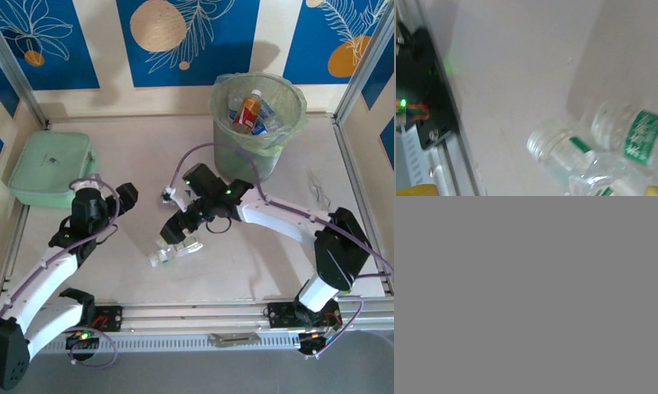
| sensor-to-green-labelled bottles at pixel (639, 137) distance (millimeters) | 166 |
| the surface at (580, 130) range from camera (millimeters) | 234 |
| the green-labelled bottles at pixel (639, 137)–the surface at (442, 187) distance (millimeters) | 258 |
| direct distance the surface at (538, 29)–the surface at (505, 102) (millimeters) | 92 |
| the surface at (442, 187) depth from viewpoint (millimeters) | 318 |
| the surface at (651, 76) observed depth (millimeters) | 210 |
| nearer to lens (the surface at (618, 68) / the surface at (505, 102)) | surface at (618, 68) |
